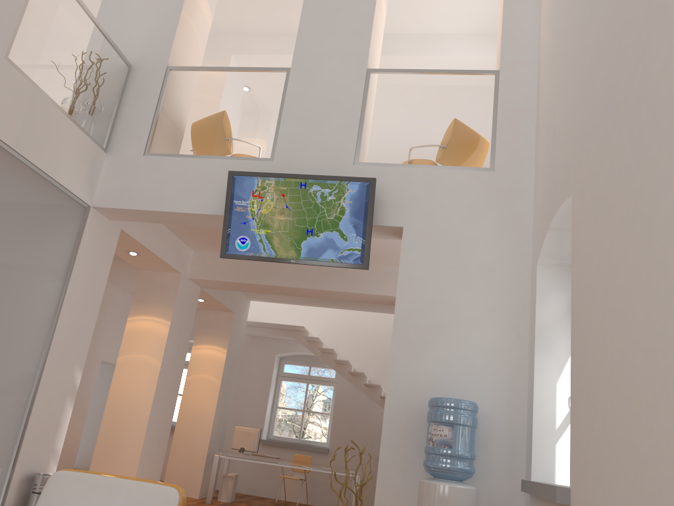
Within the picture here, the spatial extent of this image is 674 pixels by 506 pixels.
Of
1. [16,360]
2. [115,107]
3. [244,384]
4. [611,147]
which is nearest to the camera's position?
[611,147]

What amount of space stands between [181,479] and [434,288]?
20.6 ft

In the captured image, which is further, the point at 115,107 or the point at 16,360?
the point at 115,107

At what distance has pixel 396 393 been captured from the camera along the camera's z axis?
4.80m

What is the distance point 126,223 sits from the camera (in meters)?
6.54

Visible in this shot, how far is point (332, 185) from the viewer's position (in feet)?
17.3

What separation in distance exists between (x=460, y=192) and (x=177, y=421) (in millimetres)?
6574

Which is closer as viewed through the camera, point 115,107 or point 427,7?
point 115,107

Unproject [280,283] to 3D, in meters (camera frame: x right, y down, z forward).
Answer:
(-0.76, 0.42, 7.92)

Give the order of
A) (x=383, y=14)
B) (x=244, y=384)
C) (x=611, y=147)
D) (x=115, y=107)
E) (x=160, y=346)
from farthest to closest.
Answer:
(x=244, y=384)
(x=160, y=346)
(x=383, y=14)
(x=115, y=107)
(x=611, y=147)

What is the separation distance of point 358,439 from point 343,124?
699 cm

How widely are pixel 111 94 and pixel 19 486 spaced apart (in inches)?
153

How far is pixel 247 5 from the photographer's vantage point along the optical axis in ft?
28.3

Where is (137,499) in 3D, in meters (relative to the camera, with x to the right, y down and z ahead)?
(-1.28, 1.58, 3.73)

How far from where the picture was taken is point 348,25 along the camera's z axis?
6.14 m

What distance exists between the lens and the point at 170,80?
6.30 meters

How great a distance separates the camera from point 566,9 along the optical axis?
13.7 ft

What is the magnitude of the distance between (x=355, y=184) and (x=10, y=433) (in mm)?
3698

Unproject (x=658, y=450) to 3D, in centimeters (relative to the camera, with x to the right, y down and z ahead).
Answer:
(99, 61, 180)

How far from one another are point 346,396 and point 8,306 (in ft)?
23.9

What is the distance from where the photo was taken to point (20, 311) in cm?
506

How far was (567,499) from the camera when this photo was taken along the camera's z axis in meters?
2.91

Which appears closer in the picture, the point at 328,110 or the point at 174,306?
the point at 328,110
